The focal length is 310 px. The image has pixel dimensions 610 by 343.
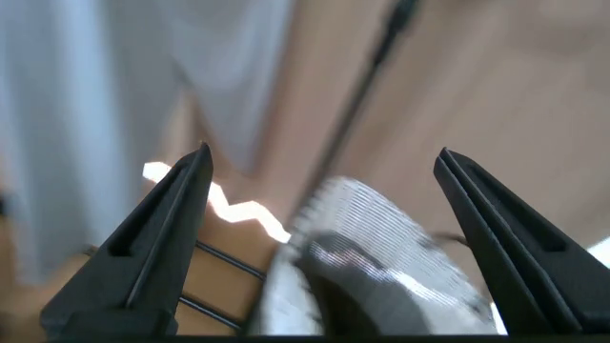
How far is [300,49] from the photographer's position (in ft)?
2.287

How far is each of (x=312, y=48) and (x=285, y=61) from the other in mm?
74

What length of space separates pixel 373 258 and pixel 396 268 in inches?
2.28

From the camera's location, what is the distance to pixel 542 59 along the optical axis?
0.632 metres

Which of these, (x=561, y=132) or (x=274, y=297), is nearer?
(x=274, y=297)

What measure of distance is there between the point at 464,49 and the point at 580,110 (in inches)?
11.68

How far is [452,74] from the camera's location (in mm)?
683

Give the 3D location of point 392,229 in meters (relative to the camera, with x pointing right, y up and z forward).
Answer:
(0.181, -0.111, 0.636)

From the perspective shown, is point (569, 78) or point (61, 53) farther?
point (569, 78)

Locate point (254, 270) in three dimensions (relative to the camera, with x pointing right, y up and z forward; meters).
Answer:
(-0.138, -0.267, 0.873)

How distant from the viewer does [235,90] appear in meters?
0.607

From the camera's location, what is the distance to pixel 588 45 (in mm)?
600

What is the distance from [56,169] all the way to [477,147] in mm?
871

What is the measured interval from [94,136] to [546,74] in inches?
33.34

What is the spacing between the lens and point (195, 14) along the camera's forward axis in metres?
0.431

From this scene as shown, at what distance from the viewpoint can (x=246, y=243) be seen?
91.7cm

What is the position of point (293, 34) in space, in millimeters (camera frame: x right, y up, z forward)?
(-23, 306, 680)

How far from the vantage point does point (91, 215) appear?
53.0cm

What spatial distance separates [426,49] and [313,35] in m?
0.241

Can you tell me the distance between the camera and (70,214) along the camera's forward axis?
19.47 inches

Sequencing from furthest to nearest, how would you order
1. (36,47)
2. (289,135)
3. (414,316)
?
(289,135) → (414,316) → (36,47)

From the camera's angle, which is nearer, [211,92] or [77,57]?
[77,57]

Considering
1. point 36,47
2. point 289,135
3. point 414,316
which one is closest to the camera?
point 36,47
